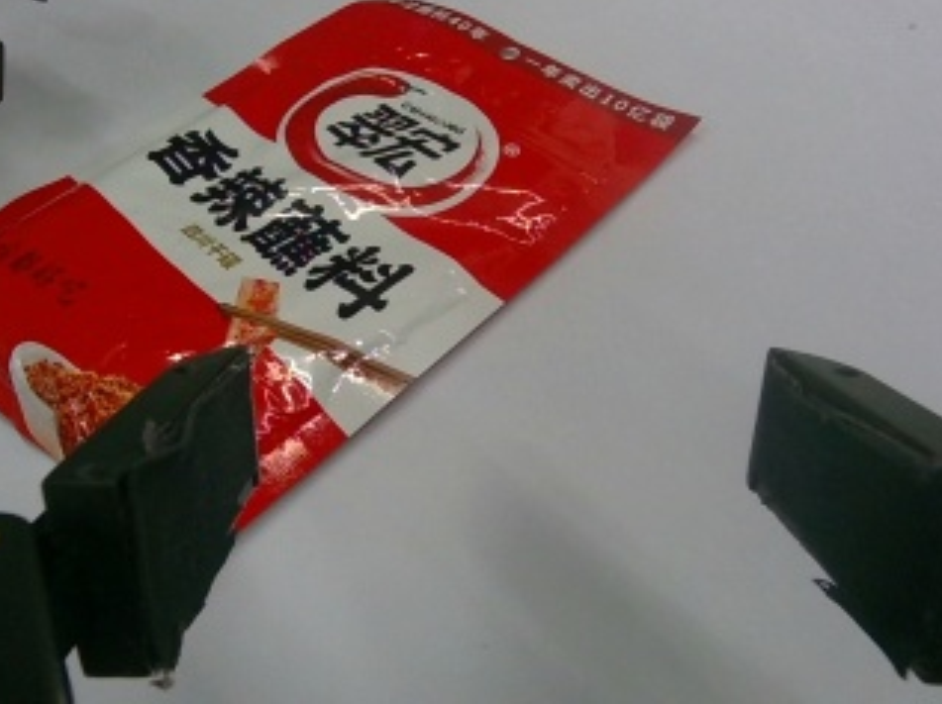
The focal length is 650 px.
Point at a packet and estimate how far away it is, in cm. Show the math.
Pixel: (381, 176)
Edge pixels: (5, 415), (624, 93)
Size in the image = √((624 − 5)² + (415 − 93)²) = 698 px
Physical size ≈ 22.5 cm
Depth = focal length × physical size ÷ size in the image = 650 × 22.5 ÷ 698 = 21.0 cm
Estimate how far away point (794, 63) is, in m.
0.242
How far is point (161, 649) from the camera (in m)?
0.068
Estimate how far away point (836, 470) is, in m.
0.076
